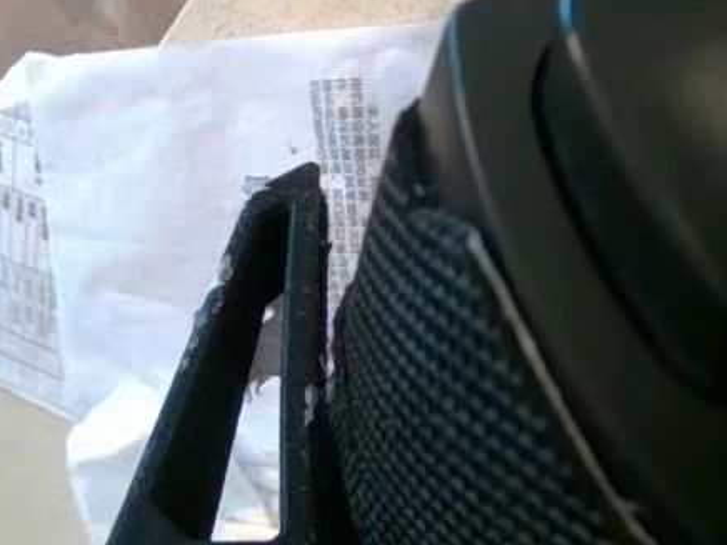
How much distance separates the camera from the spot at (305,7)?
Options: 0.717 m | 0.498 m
0.498 m
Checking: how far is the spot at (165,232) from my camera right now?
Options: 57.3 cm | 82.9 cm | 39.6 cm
57.3 cm
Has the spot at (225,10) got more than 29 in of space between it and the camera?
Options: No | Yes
No
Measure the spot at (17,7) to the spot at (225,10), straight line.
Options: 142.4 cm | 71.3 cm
142.4 cm
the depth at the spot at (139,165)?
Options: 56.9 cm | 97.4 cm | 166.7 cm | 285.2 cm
56.9 cm
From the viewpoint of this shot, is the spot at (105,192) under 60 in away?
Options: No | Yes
Yes
